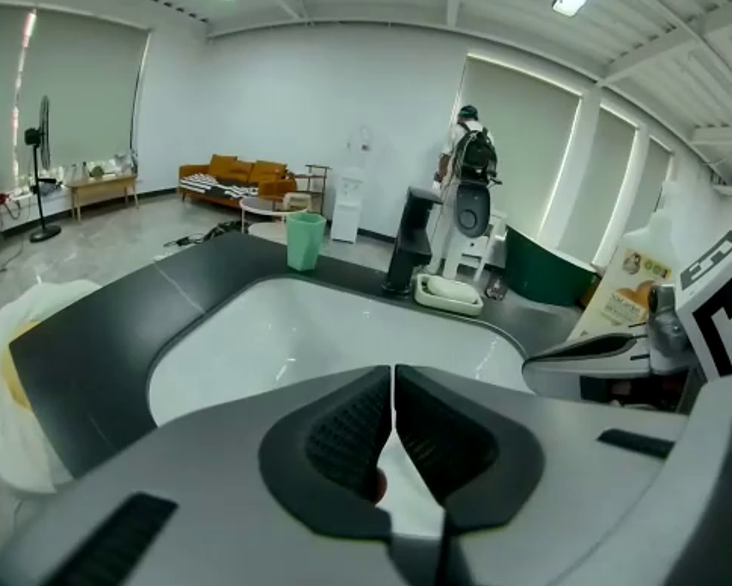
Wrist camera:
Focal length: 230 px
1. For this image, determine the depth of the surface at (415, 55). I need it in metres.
1.833 metres
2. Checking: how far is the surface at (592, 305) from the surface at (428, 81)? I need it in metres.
3.091 metres
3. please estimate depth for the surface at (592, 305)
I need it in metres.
0.267 metres
